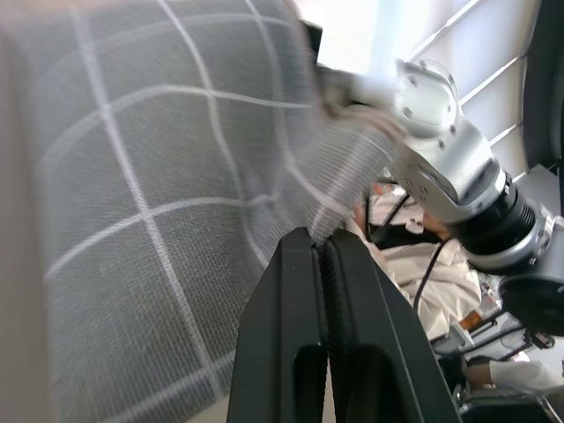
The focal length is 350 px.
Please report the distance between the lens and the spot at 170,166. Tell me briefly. The range from the camera to the spot at 170,166 is 11.5cm.
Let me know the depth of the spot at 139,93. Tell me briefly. Relative to the camera, the spot at 139,93 sits at a depth of 12.7cm.
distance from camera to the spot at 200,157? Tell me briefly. The spot at 200,157 has a depth from the camera of 12.1cm.
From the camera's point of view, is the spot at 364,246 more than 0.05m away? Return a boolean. True
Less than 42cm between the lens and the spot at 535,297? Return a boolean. True
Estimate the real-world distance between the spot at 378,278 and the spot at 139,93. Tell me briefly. The segment joining the spot at 378,278 and the spot at 139,93 has a length of 10.8cm.
